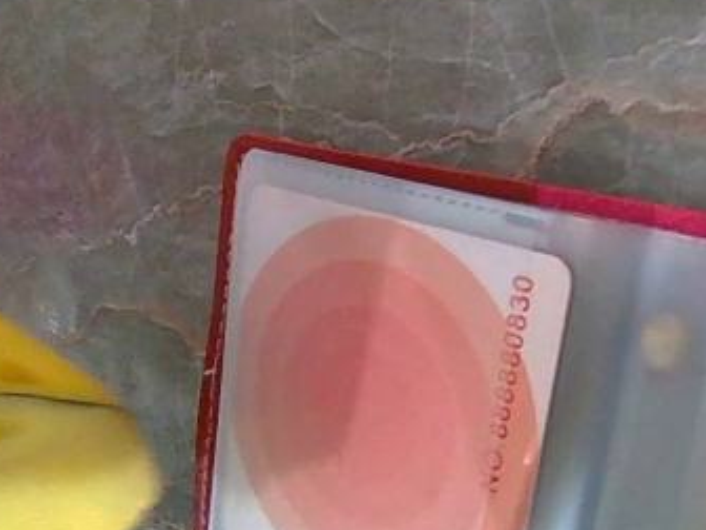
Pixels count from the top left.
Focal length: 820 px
Compute the depth of the surface at (595, 280) in camera coordinates. Tell me briefly. Approximately 92mm.
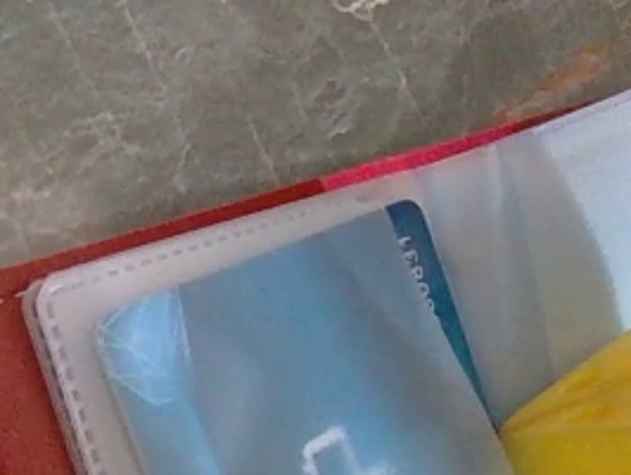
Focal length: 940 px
Compute the depth of the surface at (131, 295) in camera coordinates. Tell me briefly. Approximately 95mm.
